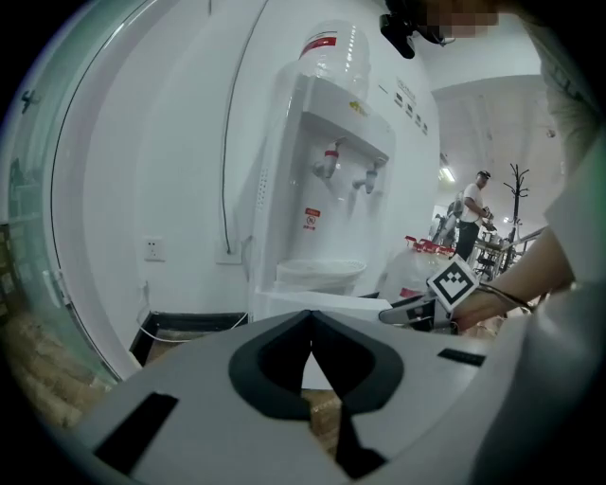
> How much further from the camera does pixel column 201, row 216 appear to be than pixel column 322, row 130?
about 173 mm
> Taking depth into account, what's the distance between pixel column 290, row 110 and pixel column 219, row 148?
about 314 mm
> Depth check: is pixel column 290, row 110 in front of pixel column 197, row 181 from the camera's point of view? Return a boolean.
true
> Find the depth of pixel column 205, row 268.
about 452 mm
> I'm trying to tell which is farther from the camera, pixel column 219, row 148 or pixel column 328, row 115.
pixel column 219, row 148
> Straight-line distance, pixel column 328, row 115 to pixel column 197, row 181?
about 417 mm
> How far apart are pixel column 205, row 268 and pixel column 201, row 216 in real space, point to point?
about 187 mm
